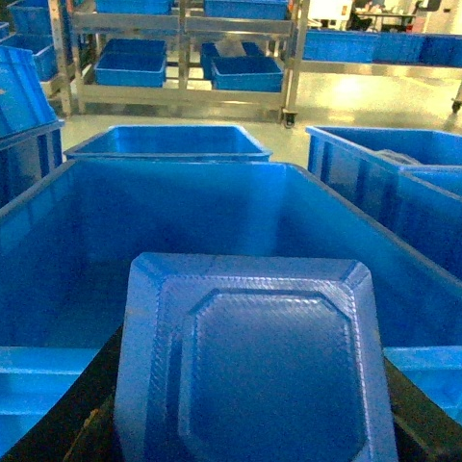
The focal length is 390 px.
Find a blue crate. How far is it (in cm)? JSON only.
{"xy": [132, 141], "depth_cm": 95.8}
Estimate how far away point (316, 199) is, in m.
0.44
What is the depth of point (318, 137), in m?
0.88
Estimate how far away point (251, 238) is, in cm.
57.8
